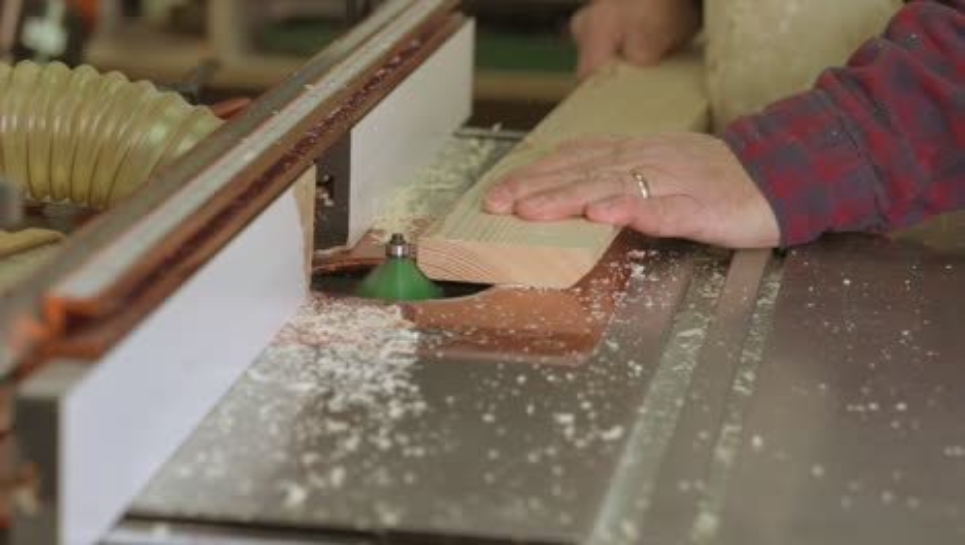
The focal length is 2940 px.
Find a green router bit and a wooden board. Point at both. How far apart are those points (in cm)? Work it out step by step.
Green router bit: at (398, 277), depth ~ 173.5 cm
Wooden board: at (570, 238), depth ~ 174.4 cm
Gap across the image ~ 10.4 cm
Depth gap = 174.4 - 173.5 = 0.9 cm
Distance = sqrt(gap across the image**2 + depth gap**2) = sqrt(10.4**2 + 0.9**2) = 10.4 cm
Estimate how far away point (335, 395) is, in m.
1.551
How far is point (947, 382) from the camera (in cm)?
160.7
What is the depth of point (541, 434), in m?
1.513
